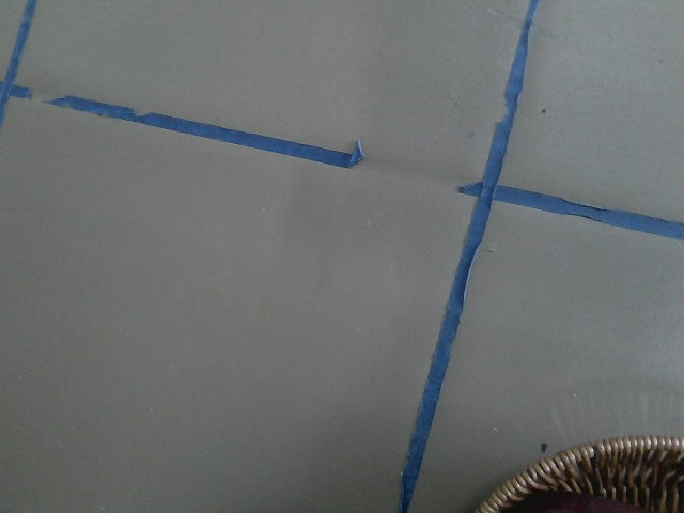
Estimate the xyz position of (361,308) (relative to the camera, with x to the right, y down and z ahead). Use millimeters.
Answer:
(12, 36, 330)

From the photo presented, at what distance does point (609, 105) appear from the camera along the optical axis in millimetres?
306

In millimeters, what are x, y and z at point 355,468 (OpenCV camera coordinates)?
(8, 140, 323)

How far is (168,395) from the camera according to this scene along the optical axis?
35.6 centimetres

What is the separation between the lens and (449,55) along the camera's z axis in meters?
0.331

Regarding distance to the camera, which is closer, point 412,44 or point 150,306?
point 412,44

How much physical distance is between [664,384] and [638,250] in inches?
3.13

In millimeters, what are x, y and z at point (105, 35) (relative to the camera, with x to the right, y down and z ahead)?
(-190, -175, 392)

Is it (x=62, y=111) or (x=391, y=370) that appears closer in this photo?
(x=391, y=370)

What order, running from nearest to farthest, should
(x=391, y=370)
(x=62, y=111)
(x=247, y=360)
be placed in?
(x=391, y=370), (x=247, y=360), (x=62, y=111)

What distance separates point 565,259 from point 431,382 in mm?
114

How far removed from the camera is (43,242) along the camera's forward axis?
15.33 inches

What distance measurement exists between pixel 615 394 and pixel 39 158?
44.9 centimetres

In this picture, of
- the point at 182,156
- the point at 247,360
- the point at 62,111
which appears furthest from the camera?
the point at 62,111

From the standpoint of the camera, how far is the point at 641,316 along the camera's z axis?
0.294 m

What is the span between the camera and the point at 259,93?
0.359 m

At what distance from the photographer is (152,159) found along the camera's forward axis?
374 millimetres

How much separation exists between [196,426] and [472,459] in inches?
7.46

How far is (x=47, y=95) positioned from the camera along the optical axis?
0.400 metres

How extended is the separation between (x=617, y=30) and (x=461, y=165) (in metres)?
0.126

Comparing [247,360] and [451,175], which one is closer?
[451,175]

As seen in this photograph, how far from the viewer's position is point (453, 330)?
0.316m

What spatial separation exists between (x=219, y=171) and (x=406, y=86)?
0.479 feet
